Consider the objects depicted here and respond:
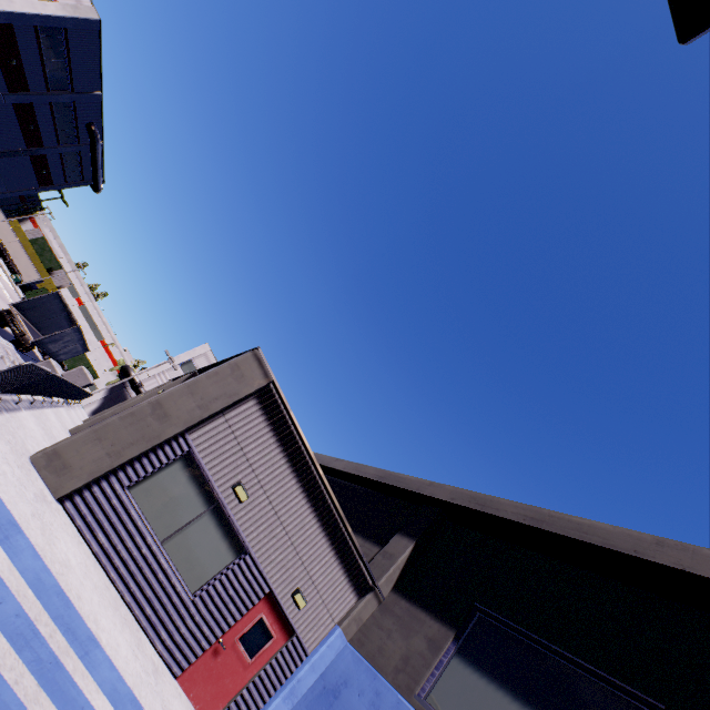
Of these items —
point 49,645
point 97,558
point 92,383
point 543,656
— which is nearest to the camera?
point 49,645

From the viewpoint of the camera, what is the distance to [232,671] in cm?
858

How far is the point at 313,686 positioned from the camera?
9273mm

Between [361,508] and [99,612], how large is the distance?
10.8 m

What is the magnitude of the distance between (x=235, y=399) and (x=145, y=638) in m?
5.28

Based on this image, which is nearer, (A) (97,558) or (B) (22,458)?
(B) (22,458)

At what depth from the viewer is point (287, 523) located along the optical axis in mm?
9648

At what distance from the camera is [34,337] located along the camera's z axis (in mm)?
25766

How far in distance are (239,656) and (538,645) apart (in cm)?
707

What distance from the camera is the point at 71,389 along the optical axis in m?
13.2

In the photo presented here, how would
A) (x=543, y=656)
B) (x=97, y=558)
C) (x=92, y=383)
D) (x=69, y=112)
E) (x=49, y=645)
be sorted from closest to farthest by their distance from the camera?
(x=49, y=645)
(x=97, y=558)
(x=543, y=656)
(x=92, y=383)
(x=69, y=112)

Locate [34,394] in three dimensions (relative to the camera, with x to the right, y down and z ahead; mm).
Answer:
(-8544, 1051, 9477)

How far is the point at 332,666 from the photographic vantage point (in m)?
9.56

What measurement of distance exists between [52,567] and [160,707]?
325 cm

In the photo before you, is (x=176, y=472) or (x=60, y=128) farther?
(x=60, y=128)

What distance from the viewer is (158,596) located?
25.7 feet

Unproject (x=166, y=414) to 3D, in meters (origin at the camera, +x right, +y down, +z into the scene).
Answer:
(-4.30, 1.36, 8.11)

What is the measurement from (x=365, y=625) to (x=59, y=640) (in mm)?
8074

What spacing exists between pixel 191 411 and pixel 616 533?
10622 mm

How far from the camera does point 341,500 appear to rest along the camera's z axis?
16.6 m

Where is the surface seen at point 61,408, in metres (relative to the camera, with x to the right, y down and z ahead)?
(-12.37, 2.27, 14.97)

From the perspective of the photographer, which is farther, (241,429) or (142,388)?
(142,388)

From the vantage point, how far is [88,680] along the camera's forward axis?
487 centimetres
